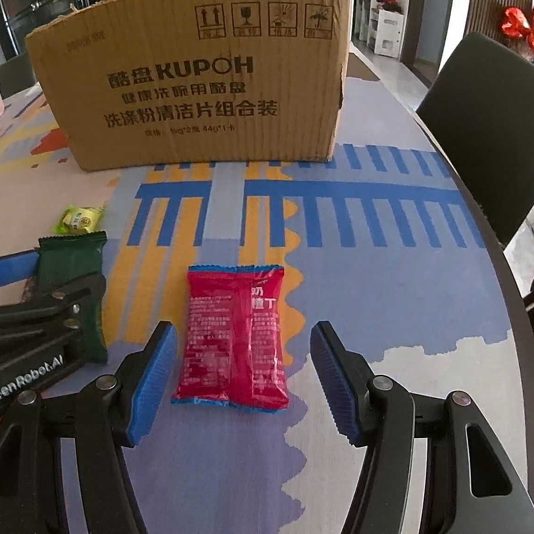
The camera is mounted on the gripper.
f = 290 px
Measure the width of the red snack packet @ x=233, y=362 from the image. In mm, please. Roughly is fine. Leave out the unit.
47

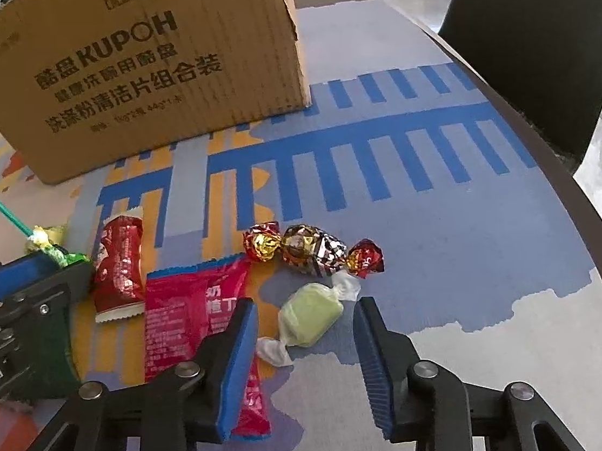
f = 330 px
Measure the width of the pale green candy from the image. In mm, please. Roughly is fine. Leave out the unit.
20

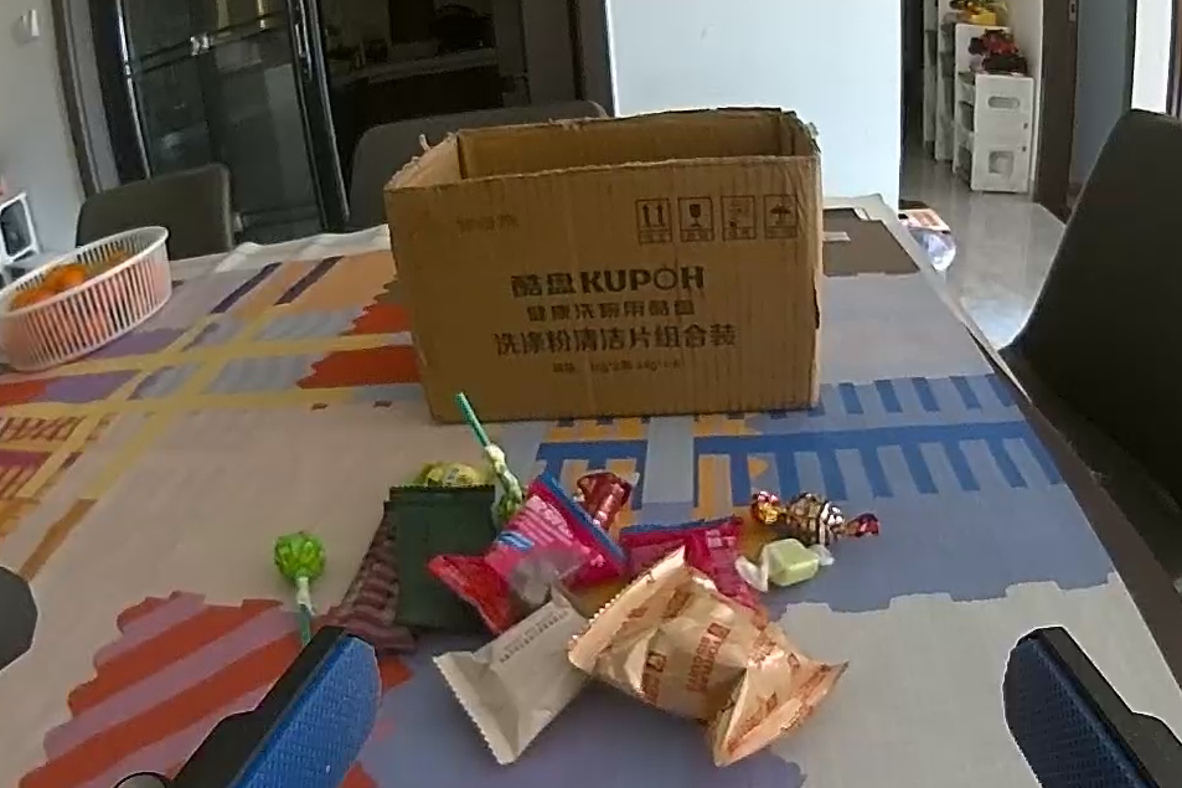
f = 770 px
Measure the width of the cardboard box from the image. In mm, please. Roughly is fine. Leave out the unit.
227

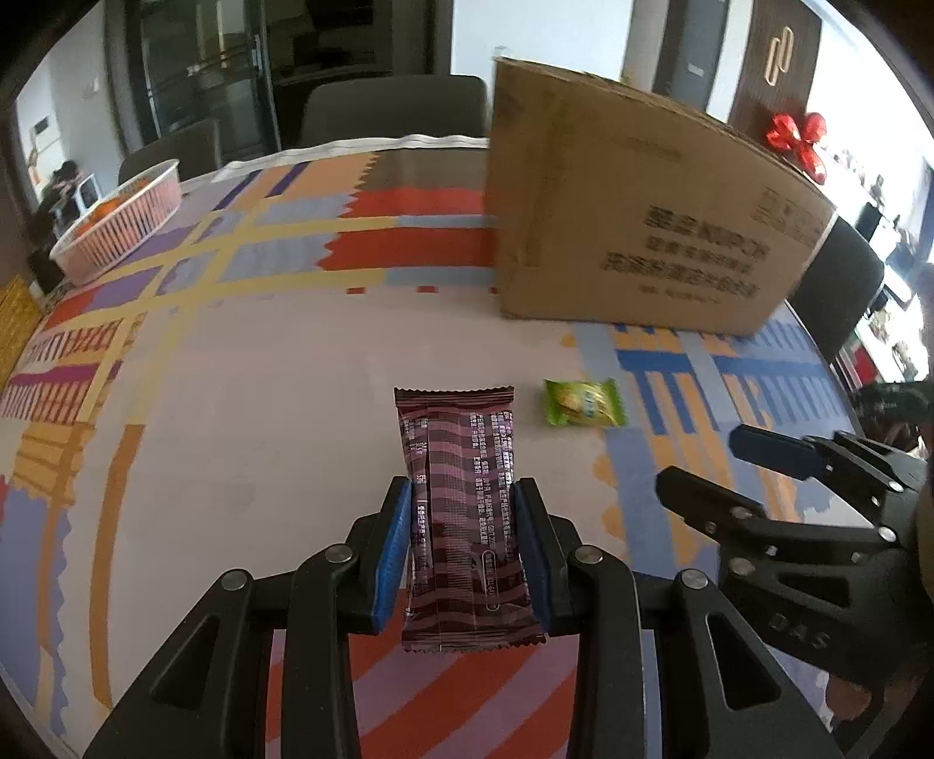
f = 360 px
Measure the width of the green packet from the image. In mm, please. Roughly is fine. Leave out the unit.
23

